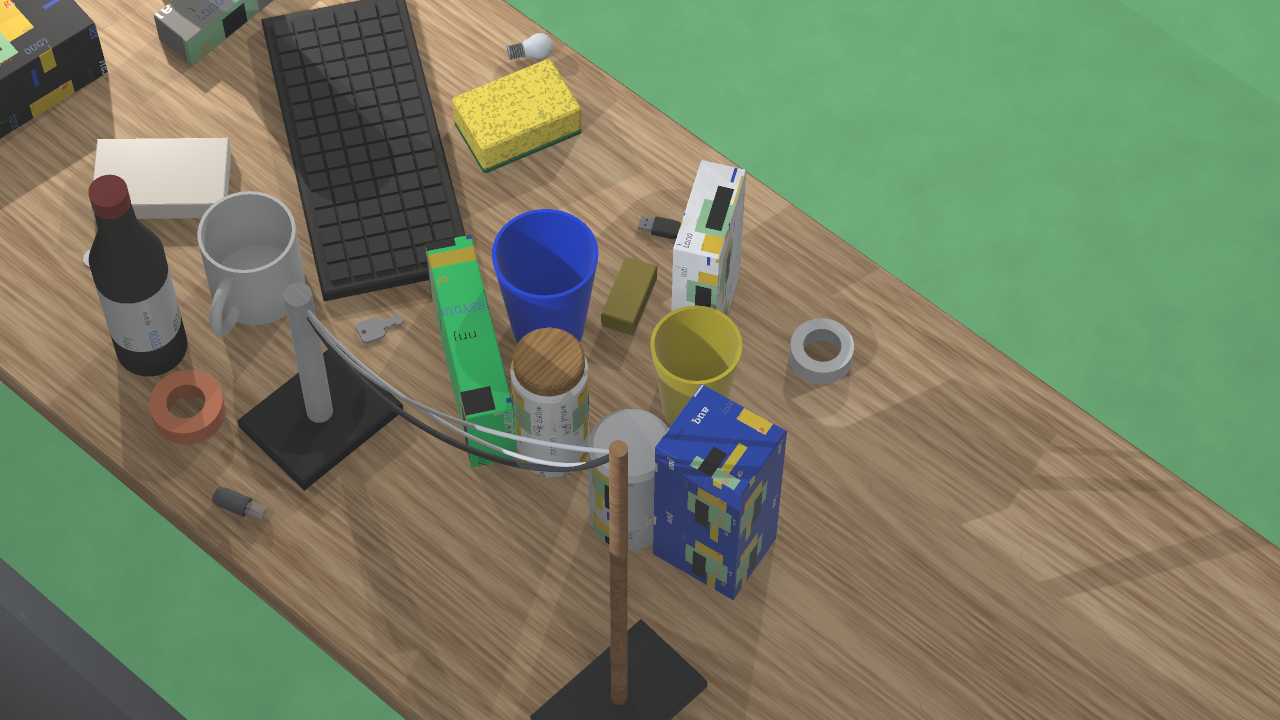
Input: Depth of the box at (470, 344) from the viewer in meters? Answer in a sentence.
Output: From the viewpoint of this photo, the box at (470, 344) is 2.2 meters away.
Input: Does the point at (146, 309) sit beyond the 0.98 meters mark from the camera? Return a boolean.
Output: True
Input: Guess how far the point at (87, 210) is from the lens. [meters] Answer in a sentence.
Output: The distance between the lens and the point at (87, 210) is 2.4 meters.
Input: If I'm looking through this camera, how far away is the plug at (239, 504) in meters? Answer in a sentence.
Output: From the lens, the plug at (239, 504) is about 2.2 meters away.
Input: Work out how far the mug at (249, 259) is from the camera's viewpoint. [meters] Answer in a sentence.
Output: The distance between the lens and the mug at (249, 259) is 2.4 meters.
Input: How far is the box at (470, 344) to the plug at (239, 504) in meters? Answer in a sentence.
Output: The segment joining the box at (470, 344) and the plug at (239, 504) has a length of 0.2 meters.
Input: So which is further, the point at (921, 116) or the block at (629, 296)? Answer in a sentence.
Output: Of the pair the point at (921, 116) and the block at (629, 296), the one farther out is the point at (921, 116).
